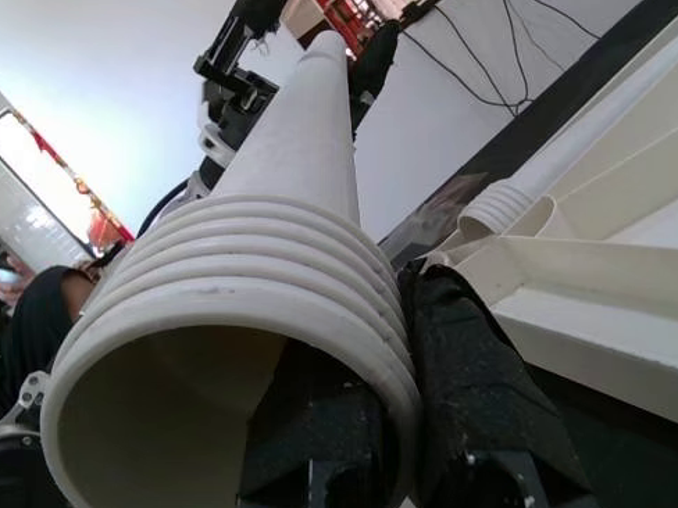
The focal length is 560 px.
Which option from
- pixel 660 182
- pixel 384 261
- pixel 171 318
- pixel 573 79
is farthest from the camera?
pixel 573 79

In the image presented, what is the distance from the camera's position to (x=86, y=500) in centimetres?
7.1

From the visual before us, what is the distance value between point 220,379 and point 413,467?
0.048 metres

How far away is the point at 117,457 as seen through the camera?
0.076m

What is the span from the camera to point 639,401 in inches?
7.87

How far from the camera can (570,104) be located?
0.506 meters

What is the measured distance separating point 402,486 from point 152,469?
3.6cm

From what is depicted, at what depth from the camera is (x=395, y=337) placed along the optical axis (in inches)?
2.70

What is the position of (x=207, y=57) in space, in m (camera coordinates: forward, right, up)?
(0.364, -0.086, 0.129)

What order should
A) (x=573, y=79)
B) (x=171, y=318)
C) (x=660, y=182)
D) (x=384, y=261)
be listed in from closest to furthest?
(x=171, y=318) → (x=384, y=261) → (x=660, y=182) → (x=573, y=79)

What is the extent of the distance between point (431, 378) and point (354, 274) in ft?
0.053

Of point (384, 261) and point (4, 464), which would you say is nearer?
point (384, 261)

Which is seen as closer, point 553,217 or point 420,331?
point 420,331

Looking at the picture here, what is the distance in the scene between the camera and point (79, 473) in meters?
0.071

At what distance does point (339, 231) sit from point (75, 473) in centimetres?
4.6

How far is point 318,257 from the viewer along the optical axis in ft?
0.229

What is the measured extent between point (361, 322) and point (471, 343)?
0.014 metres

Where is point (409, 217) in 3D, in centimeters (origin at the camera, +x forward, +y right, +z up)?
(55.6, 6.9, 3.6)

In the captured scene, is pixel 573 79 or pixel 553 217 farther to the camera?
pixel 573 79

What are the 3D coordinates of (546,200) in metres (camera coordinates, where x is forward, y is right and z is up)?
(0.320, 0.118, 0.030)

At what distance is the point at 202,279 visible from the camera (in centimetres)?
6.4

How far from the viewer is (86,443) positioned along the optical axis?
0.073 meters

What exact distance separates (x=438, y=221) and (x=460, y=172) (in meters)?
0.110
